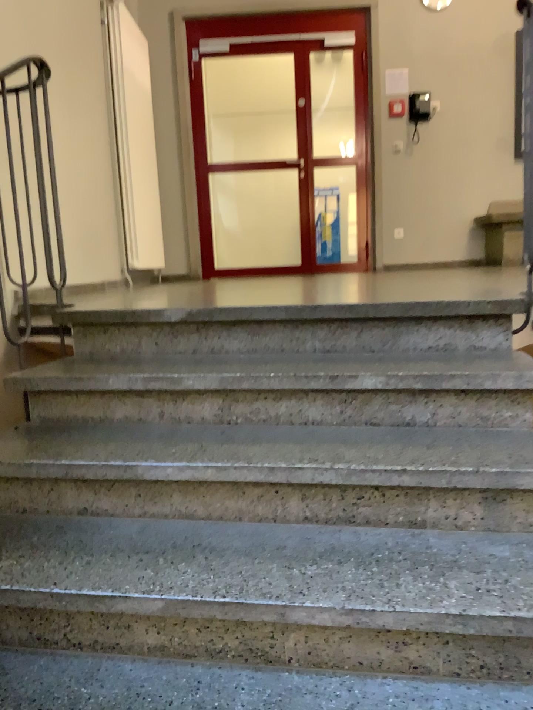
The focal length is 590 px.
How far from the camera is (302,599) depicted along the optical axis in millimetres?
1176

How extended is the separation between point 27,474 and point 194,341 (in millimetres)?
675

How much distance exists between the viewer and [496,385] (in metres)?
1.60

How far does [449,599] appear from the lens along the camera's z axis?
1.14 m

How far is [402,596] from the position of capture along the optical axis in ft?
3.81

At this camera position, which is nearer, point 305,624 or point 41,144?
point 305,624

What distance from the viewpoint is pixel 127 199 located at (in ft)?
14.9

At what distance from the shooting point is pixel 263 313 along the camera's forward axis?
213cm

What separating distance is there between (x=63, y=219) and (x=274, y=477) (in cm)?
255

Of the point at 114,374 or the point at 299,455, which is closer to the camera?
the point at 299,455

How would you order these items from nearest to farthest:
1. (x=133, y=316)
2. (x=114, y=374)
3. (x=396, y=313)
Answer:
(x=114, y=374) < (x=396, y=313) < (x=133, y=316)

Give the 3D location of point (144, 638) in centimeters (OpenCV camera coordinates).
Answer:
(-26, 62, 128)

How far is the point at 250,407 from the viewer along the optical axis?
1795 mm

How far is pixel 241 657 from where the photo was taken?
4.08 ft

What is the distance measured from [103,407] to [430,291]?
1.26m

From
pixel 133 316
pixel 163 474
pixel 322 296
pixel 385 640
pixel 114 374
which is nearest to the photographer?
pixel 385 640

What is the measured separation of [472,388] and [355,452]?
1.26ft

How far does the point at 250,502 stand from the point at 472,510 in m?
0.53

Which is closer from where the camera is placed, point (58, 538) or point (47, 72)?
point (58, 538)

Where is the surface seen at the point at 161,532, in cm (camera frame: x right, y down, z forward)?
(-26, 45, 146)

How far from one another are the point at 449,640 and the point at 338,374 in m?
0.74

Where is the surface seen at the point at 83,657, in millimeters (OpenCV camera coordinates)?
(-390, 665, 1274)

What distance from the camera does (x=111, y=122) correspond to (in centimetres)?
436
